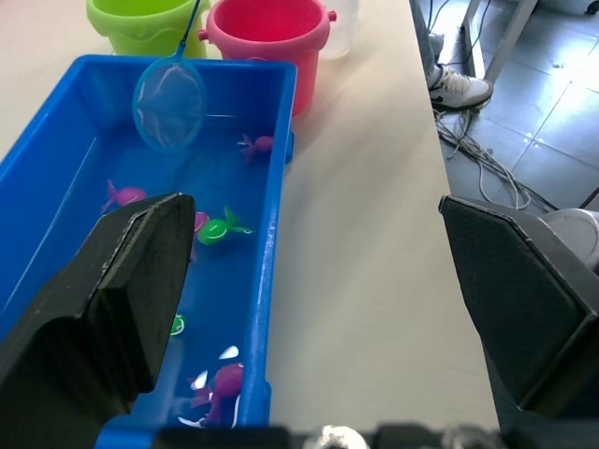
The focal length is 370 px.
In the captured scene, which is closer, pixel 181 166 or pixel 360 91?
pixel 181 166

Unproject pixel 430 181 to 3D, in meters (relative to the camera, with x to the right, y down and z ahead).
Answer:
(0.127, -0.041, 0.355)

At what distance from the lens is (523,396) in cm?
6.8

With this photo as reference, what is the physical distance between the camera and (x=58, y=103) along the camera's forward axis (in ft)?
0.922

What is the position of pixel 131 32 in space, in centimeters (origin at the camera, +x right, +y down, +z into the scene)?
(-15.1, -17.2, 32.7)

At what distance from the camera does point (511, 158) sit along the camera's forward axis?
3.767 feet

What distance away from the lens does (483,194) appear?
1063 mm

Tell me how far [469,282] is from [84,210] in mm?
300

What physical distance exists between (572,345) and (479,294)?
2.4 centimetres

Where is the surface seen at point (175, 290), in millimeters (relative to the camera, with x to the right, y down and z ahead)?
(-28, 15, 82)

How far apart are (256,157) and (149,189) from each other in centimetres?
9.6

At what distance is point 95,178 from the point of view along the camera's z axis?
12.26 inches

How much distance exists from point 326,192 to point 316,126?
87 mm

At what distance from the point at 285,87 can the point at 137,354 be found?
271 millimetres

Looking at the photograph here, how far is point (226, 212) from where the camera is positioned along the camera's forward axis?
294 mm

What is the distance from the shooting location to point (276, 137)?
269 mm

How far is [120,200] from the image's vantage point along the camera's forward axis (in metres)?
0.295

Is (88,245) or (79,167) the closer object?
(88,245)

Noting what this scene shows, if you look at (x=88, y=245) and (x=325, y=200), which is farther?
(x=325, y=200)

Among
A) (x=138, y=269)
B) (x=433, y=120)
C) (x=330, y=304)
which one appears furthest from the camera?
(x=433, y=120)

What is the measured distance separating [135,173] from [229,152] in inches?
3.28

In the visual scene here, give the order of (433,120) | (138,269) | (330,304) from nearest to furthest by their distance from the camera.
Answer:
(138,269), (330,304), (433,120)

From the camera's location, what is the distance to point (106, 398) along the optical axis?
0.207ft
